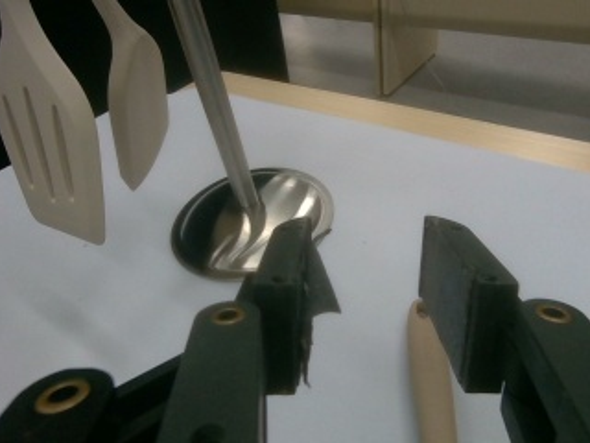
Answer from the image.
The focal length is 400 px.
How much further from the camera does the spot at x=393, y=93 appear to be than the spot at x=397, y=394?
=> Roughly 1668 mm
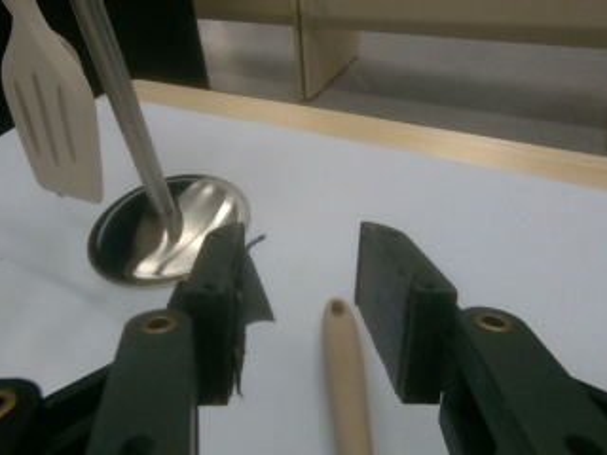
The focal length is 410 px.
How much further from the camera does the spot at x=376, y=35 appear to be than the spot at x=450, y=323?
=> Roughly 2357 mm
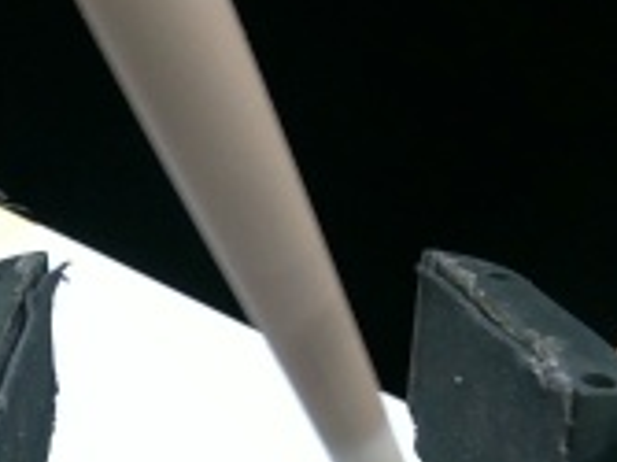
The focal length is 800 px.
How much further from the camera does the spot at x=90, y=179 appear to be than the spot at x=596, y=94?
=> Roughly 342 mm
